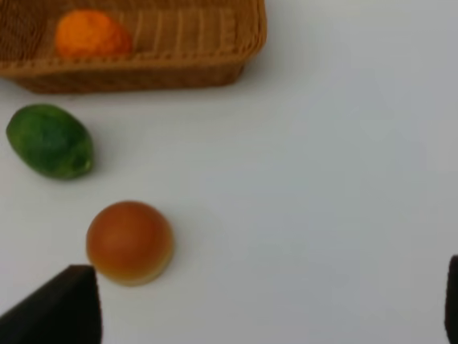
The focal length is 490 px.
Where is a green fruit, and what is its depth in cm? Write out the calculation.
Location: (51, 141)
Edges: (33, 169), (72, 115)
Apparent size = sqrt((72 - 33)**2 + (169 - 115)**2) = 67 px
Physical size ~ 5.7 cm
Distance from the camera = focal length * physical size / apparent size = 490 * 5.7 / 67 = 41.7 cm
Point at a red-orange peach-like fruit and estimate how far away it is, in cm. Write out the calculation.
Location: (129, 241)
Edges: (93, 220), (167, 264)
Apparent size = sqrt((167 - 93)**2 + (264 - 220)**2) = 86 px
Physical size ~ 6.7 cm
Distance from the camera = focal length * physical size / apparent size = 490 * 6.7 / 86 = 38.2 cm
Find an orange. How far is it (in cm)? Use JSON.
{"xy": [91, 34], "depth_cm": 47.2}
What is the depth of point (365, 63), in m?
0.549
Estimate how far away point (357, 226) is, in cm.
42.1
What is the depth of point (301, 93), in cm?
52.3
